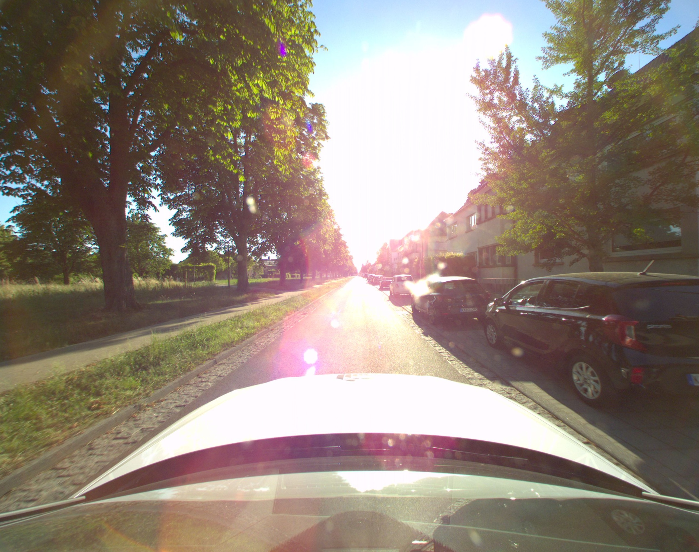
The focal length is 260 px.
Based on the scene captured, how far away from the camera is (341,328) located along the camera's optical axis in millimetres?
7772

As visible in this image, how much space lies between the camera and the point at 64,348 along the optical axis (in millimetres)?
5533

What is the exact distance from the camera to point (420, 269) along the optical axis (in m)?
27.4

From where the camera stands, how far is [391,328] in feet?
24.8

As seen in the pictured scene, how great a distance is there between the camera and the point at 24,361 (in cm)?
468

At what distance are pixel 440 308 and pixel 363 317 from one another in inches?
116

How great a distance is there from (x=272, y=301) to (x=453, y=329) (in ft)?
35.2

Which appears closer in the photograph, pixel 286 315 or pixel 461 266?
pixel 286 315

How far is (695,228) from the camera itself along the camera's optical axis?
24.3 ft

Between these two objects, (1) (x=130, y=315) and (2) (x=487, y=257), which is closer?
(1) (x=130, y=315)

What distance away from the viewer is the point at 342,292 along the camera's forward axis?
23055 mm

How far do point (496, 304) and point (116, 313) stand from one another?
447 inches

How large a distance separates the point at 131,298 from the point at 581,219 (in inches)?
621

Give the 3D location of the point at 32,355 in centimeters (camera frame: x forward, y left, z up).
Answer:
(514, 633, -156)

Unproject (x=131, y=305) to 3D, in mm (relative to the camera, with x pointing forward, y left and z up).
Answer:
(9529, 8125, -1119)

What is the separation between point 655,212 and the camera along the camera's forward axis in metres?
7.14

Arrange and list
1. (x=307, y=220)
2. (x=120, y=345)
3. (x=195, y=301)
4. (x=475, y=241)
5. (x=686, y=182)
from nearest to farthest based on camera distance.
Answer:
(x=120, y=345) < (x=686, y=182) < (x=195, y=301) < (x=475, y=241) < (x=307, y=220)

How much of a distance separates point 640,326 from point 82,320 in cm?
1206

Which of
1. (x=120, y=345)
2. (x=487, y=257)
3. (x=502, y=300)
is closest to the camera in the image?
(x=502, y=300)

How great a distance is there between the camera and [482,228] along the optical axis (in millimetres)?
18308

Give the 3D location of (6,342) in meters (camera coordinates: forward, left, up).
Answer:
(5.41, 7.20, -1.40)

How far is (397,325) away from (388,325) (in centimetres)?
29

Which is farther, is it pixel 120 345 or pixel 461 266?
pixel 461 266
